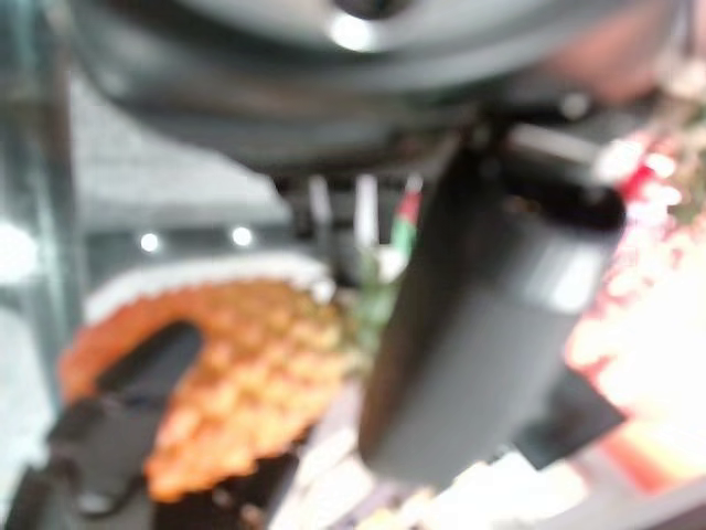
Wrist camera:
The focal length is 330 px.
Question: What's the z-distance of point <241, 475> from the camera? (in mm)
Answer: approximately 168 mm

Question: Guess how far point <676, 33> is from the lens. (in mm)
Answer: approximately 65 mm

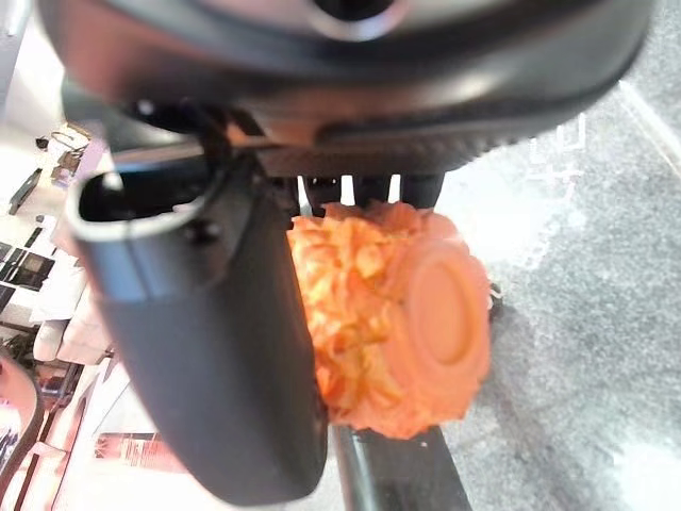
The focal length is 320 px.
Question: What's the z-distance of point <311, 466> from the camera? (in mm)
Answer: approximately 76 mm

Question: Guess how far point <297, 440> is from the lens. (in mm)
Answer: approximately 69 mm

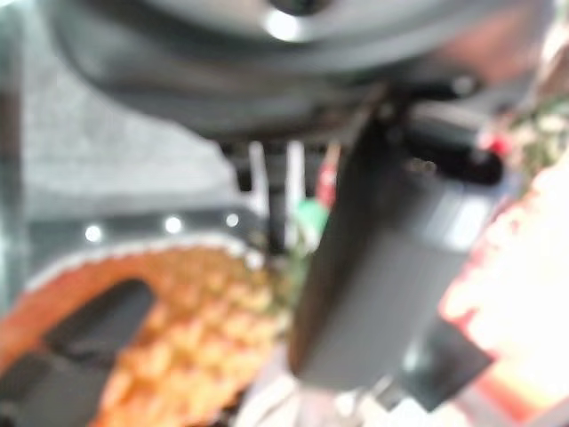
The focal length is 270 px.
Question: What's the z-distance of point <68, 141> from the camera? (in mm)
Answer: approximately 426 mm

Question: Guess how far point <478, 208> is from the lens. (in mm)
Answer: approximately 71 mm

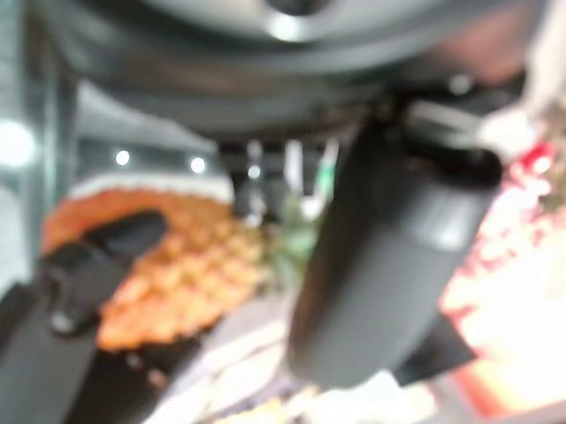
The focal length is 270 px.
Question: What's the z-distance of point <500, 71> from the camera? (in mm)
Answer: approximately 48 mm

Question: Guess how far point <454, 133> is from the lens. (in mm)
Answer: approximately 50 mm

